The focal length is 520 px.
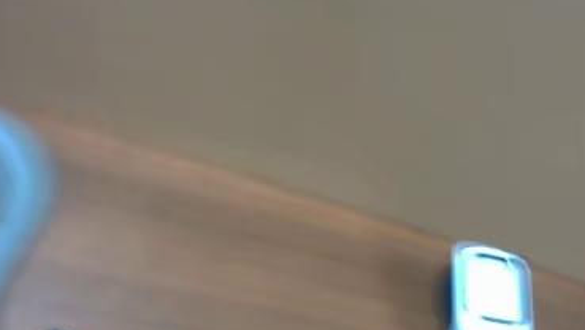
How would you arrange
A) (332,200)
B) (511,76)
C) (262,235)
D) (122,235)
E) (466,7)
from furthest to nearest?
(332,200) > (262,235) > (122,235) > (511,76) > (466,7)

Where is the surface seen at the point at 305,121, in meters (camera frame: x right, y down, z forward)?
(0.017, -0.054, 0.643)

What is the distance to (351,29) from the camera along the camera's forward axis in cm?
54.8

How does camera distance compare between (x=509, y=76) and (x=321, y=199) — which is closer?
(x=509, y=76)

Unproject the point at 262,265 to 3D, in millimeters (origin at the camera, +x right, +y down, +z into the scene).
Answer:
(-34, 121, 625)

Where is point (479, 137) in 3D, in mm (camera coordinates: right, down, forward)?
(230, -34, 610)

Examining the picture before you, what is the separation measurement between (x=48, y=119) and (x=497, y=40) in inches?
22.11

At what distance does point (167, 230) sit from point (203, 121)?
145 mm

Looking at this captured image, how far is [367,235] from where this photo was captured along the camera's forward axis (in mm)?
704

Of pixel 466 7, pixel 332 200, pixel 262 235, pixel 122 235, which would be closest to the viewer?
pixel 466 7

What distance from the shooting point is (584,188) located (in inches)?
24.88

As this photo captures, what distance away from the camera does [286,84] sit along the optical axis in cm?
61.3

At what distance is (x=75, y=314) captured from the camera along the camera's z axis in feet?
1.732

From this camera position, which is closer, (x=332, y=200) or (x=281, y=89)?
(x=281, y=89)

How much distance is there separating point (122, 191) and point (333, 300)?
28.8cm

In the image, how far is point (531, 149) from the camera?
607 millimetres

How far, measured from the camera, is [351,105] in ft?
2.018

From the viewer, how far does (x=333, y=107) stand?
622 mm

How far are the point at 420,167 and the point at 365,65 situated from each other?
16.6cm

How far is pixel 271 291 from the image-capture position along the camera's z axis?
23.70 inches

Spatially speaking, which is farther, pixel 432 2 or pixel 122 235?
pixel 122 235

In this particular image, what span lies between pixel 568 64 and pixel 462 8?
0.442ft

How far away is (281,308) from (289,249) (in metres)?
0.085
